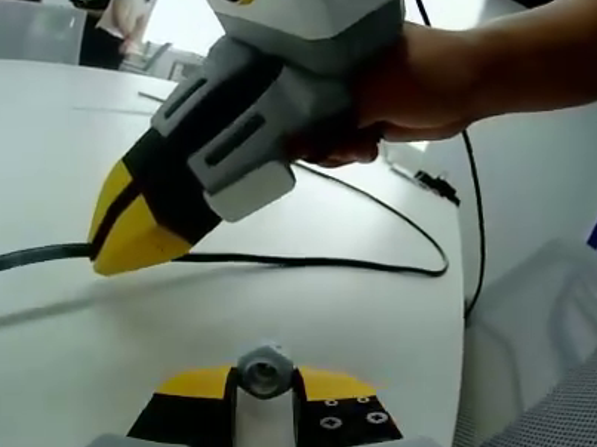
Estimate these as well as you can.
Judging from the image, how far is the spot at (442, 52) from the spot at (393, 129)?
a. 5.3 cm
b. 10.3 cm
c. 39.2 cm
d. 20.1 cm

a. 5.3 cm

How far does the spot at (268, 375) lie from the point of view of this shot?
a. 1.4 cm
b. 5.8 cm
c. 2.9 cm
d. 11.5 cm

d. 11.5 cm

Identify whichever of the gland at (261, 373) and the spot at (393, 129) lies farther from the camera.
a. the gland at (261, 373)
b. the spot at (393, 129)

b. the spot at (393, 129)

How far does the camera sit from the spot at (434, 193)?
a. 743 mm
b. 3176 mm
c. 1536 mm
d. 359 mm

c. 1536 mm

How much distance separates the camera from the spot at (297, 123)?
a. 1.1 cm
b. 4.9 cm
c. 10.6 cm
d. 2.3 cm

c. 10.6 cm

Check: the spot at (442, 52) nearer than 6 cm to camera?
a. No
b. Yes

a. No

